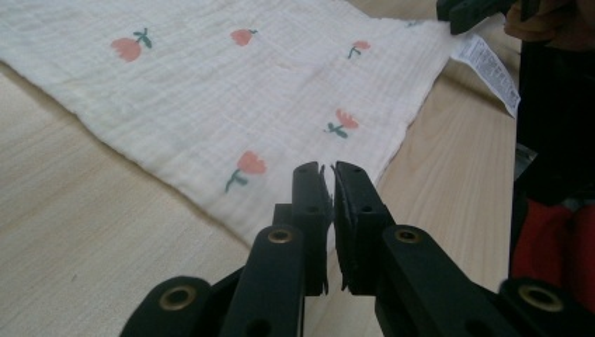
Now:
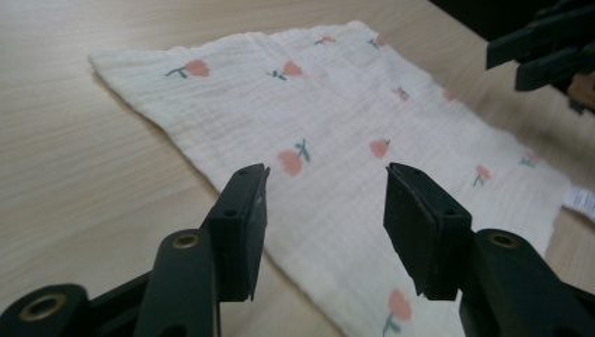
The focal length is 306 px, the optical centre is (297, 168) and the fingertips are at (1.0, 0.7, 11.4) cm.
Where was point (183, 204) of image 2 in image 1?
out of view
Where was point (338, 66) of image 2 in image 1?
out of view
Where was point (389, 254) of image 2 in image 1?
[245, 126]
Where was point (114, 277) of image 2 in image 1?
out of view
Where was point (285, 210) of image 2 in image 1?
[114, 90]
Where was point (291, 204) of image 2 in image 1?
[124, 85]
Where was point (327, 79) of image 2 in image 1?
out of view
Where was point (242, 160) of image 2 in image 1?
[62, 49]
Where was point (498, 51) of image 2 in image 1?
out of view
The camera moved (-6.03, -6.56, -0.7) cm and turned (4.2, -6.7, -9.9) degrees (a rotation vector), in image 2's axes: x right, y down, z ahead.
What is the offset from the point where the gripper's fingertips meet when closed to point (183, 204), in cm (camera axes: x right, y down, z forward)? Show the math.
Match in image 1: out of view, so can't triangulate
Estimated depth ≈ 15.8 cm
Right of the camera = (x − centre x) × depth ÷ focal length = (183 − 297) × 15.8 ÷ 306 = -5.9 cm
Down from the camera = (y − centre y) × depth ÷ focal length = (204 − 168) × 15.8 ÷ 306 = 1.9 cm
From the fingertips = (right, down, depth) − fingertips = (-5.9, 1.9, 15.8) − (1.0, 0.7, 11.4) = (-6.9, 1.2, 4.4) cm
Between the fingers? no
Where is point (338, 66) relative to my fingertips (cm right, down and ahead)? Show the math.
Match in image 1: out of view, so can't triangulate
Estimated depth ≈ 28.6 cm
Right of the camera = (x − centre x) × depth ÷ focal length = (338 − 297) × 28.6 ÷ 306 = 3.8 cm
Down from the camera = (y − centre y) × depth ÷ focal length = (66 − 168) × 28.6 ÷ 306 = -9.5 cm
From the fingertips = (right, down, depth) − fingertips = (3.8, -9.5, 28.6) − (1.0, 0.7, 11.4) = (2.8, -10.2, 17.2) cm
Between the fingers? no
